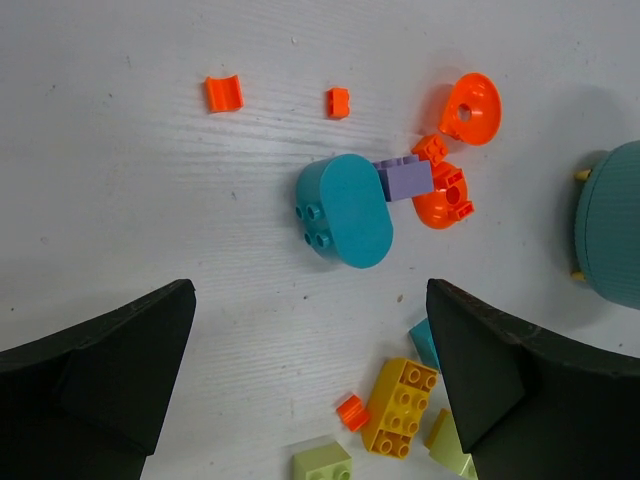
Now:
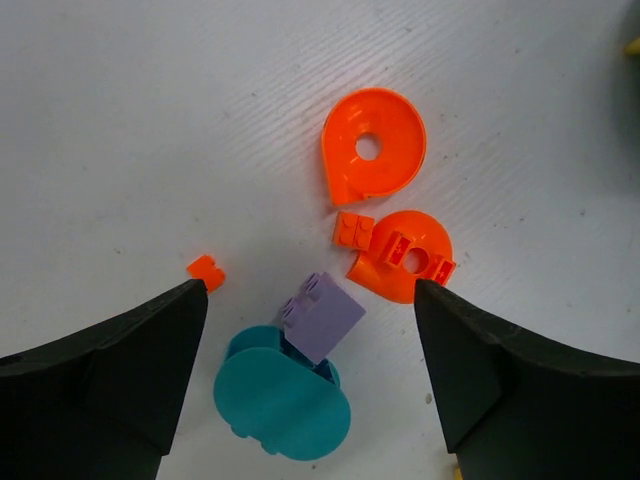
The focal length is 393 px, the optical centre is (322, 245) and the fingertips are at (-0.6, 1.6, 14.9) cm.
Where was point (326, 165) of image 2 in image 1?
[448, 104]
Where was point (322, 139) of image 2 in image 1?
[453, 87]
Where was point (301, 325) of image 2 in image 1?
[395, 170]
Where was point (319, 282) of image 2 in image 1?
[416, 156]
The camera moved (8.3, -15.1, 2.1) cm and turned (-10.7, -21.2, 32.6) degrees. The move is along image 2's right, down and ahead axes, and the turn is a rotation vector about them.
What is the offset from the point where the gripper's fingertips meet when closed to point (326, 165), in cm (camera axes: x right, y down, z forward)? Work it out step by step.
Same point in image 1: (448, 104)
Lens distortion: small
Without the rotation = (448, 104) rotated by (10.7, 21.2, -32.6) degrees = (496, -128)
Shift in y = -128 - 165 = -293 px
Pixels from centre = -128 - 245 = -373 px
Depth = (focal length · move down - pixels from centre · move ahead) / shift = (393 · (-15.1) - (-373) · 2.1) / (-293) = (-5934.3 - (-783.3)) / (-293) = -5151 / (-293) = 17.6 cm
Right of the camera = (x - centre x) · depth / focal length = (326 - 322) · 17.6 / 393 = 0.2 cm
Down from the camera = (y - centre y) · depth / focal length = (165 - 245) · 17.6 / 393 = -3.6 cm
From the fingertips = (right, down, depth) - fingertips = (0.2, -3.6, 17.6) - (-0.6, 1.6, 14.9) = (0.8, -5.2, 2.7) cm
If I closed now, would that point be between the fingertips? no
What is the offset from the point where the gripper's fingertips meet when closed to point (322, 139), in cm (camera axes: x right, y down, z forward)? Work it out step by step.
Same point in image 1: (453, 87)
Lens distortion: small
Without the rotation = (453, 87) rotated by (10.7, 21.2, -32.6) degrees = (490, -153)
Shift in y = -153 - 139 = -292 px
Pixels from centre = -153 - 245 = -398 px
Depth = (focal length · move down - pixels from centre · move ahead) / shift = (393 · (-15.1) - (-398) · 2.1) / (-292) = (-5934.3 - (-835.8)) / (-292) = -5098.5 / (-292) = 17.5 cm
Right of the camera = (x - centre x) · depth / focal length = (322 - 322) · 17.5 / 393 = 0.0 cm
Down from the camera = (y - centre y) · depth / focal length = (139 - 245) · 17.5 / 393 = -4.7 cm
From the fingertips = (right, down, depth) - fingertips = (0.0, -4.7, 17.5) - (-0.6, 1.6, 14.9) = (0.6, -6.3, 2.6) cm
If I closed now, would that point be between the fingertips? no
